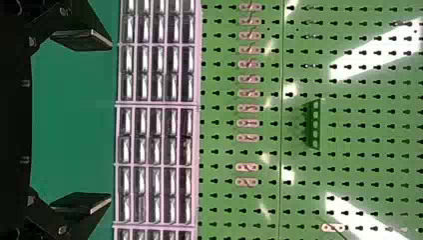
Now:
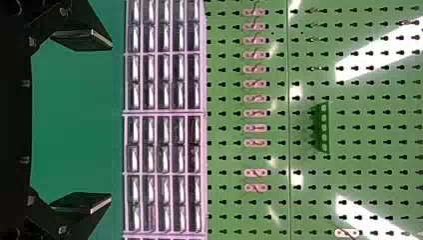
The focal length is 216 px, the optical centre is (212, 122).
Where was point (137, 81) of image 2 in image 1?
[130, 72]
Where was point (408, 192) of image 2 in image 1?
[394, 189]
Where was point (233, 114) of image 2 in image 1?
[227, 108]
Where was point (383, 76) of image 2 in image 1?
[375, 76]
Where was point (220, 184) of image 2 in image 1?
[212, 178]
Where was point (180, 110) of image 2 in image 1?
[173, 102]
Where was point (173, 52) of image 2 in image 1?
[167, 44]
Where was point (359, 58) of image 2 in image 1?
[352, 57]
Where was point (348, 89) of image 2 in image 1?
[340, 87]
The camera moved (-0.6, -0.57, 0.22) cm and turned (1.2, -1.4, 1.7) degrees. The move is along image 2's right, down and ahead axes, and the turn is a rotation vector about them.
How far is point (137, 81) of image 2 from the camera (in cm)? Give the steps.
In image 1: (130, 72)
Lens distortion: small
Corrected for the turn = (130, 72) rotated by (-1.2, 1.4, -1.7) degrees = (135, 80)
Shift in x = 135 − 137 = -2 px, too small to triangulate
Estimated depth ≈ 59.7 cm
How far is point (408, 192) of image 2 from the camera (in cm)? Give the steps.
In image 1: (394, 189)
Lens distortion: small
Corrected for the turn = (394, 189) rotated by (-1.2, 1.4, -1.7) degrees = (407, 190)
Shift in y = 190 − 192 = -2 px, too small to triangulate
Estimated depth ≈ 69.4 cm
